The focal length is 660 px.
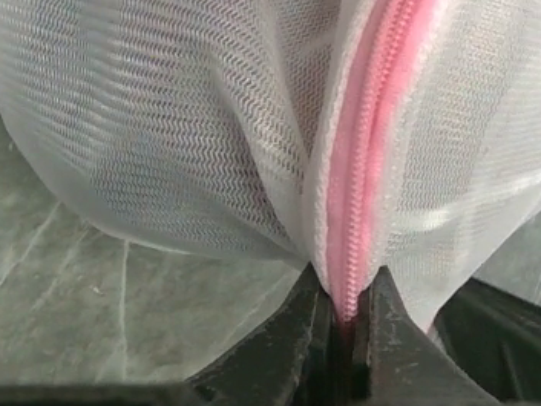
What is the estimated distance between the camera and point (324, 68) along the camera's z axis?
12.4cm

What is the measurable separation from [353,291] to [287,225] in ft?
0.067

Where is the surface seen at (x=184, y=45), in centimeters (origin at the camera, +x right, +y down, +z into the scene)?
(-1.6, -3.1, 13.4)

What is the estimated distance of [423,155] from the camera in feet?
0.401

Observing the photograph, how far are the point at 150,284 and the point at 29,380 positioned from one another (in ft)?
0.175

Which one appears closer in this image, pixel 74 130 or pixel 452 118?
pixel 452 118

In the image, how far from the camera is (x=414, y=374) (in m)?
0.081

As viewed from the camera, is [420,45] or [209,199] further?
[209,199]

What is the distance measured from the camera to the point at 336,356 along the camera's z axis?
0.091m

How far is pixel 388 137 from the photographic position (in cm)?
11.1

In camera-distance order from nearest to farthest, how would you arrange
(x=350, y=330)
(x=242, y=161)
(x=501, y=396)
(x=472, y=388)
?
(x=472, y=388)
(x=350, y=330)
(x=242, y=161)
(x=501, y=396)

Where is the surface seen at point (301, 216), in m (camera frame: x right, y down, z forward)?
(0.006, 0.003, 0.124)

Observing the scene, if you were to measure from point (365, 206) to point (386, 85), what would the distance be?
2.1cm

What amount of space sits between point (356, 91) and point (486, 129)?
1.47 inches

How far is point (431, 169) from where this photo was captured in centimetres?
12.6

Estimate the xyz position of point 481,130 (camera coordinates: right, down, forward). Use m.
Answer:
(0.043, -0.015, 0.131)

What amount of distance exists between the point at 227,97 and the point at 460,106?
0.045 m

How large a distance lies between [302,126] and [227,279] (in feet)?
0.593

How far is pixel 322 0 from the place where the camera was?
0.128 m

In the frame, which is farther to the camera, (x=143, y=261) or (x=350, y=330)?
(x=143, y=261)

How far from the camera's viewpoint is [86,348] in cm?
26.3

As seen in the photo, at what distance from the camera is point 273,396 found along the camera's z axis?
7.6cm

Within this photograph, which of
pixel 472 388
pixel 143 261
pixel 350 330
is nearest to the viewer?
pixel 472 388
